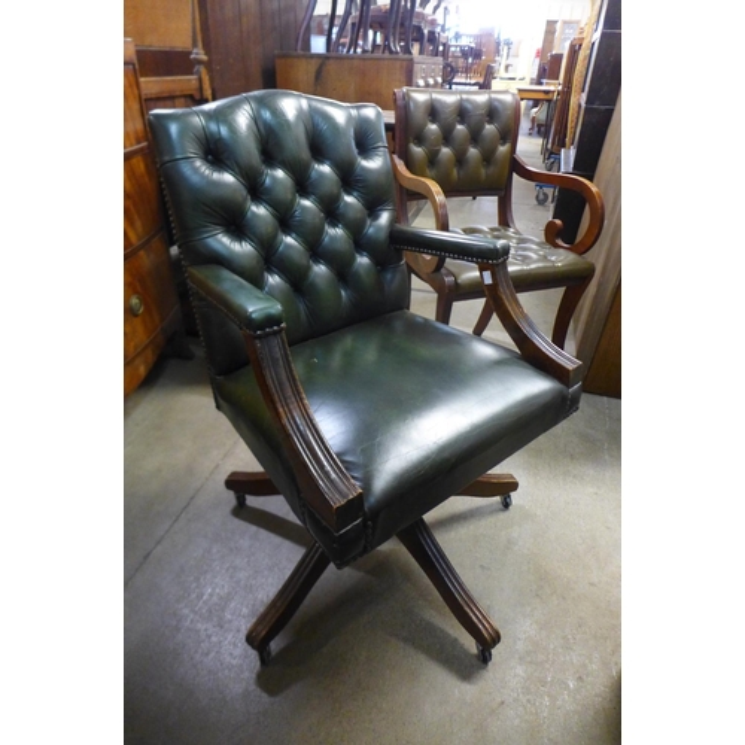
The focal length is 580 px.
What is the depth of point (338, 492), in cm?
83.8
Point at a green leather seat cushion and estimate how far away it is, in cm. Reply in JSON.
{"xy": [404, 416], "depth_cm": 99.3}
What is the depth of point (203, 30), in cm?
191.2
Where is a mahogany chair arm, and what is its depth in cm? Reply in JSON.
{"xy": [283, 394], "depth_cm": 89.6}
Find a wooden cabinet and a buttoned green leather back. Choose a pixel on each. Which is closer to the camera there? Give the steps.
Wooden cabinet: pixel (142, 242), depth ≈ 153.9 cm
Buttoned green leather back: pixel (285, 207), depth ≈ 118.8 cm
Comparison: 118.8 < 153.9
Closer to the camera: buttoned green leather back
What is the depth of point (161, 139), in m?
1.037
